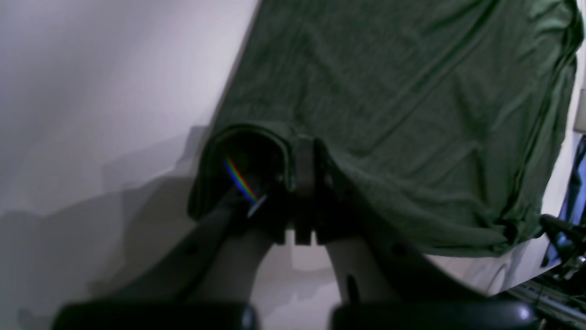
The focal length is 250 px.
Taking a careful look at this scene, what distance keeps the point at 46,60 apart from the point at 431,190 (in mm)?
251

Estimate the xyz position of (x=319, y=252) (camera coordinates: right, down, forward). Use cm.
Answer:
(1.4, 5.7, 16.8)

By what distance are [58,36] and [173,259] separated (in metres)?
0.089

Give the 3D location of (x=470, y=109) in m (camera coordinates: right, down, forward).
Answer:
(0.165, -0.056, 0.236)

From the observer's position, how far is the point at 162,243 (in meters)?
0.115

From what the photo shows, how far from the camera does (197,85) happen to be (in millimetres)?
110

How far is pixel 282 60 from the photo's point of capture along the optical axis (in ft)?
0.416

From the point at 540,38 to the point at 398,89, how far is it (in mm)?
268

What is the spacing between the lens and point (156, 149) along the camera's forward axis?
0.349ft

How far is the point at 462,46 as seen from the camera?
20.6cm

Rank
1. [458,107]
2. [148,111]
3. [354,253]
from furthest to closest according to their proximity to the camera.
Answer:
[458,107] → [148,111] → [354,253]

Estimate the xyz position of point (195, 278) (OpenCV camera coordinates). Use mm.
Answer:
(-23, 25, 56)

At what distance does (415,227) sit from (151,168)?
0.198 m

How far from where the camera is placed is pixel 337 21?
0.139 metres

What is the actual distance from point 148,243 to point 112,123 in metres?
0.054

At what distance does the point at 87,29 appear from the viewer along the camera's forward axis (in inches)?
3.44

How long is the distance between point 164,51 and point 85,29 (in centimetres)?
2.5

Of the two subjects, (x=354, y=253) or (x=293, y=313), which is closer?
(x=354, y=253)

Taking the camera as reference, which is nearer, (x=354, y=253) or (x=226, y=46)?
(x=354, y=253)

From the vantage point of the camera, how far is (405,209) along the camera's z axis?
0.196m

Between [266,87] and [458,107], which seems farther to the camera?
[458,107]

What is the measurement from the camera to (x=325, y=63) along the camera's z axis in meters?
0.140

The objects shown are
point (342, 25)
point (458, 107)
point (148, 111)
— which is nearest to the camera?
point (148, 111)
